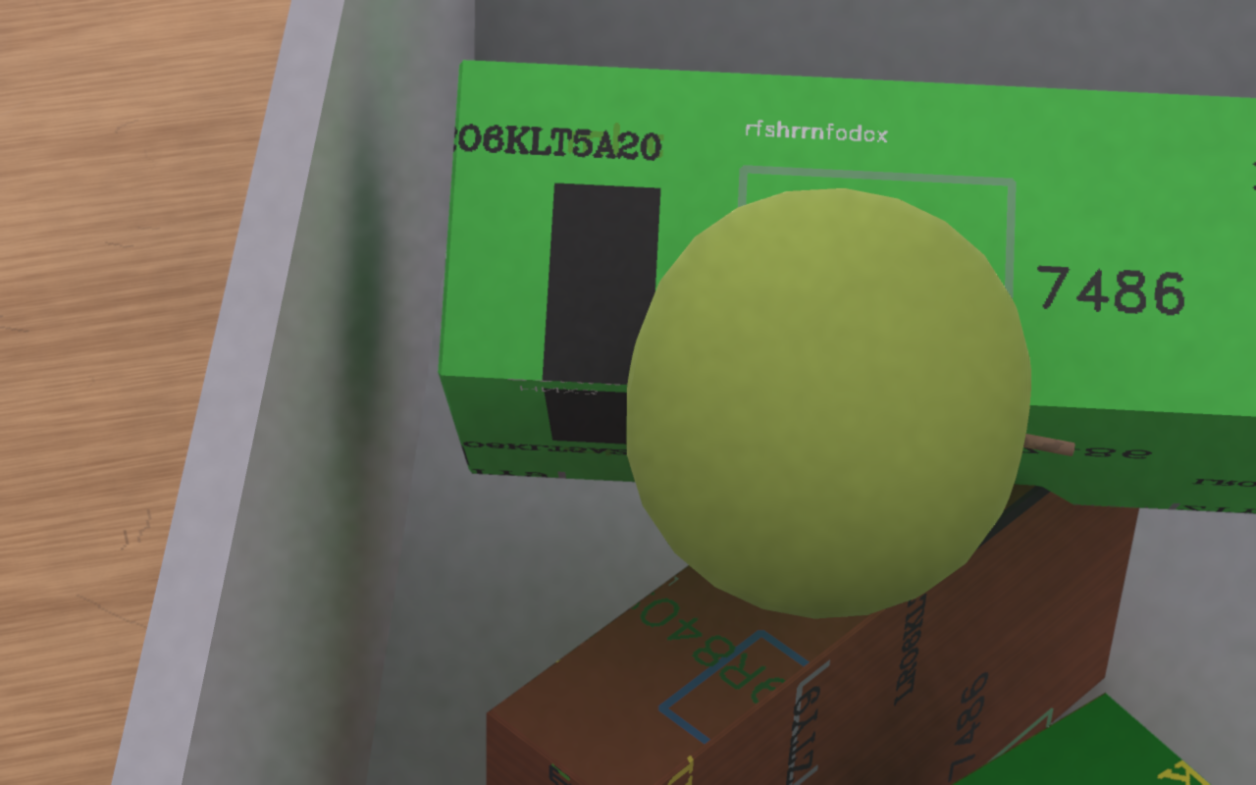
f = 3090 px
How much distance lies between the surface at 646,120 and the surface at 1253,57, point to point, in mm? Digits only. 366
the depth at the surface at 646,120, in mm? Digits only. 604
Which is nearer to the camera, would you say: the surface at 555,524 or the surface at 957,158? surface at 957,158
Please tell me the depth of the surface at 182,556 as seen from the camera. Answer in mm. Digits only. 472
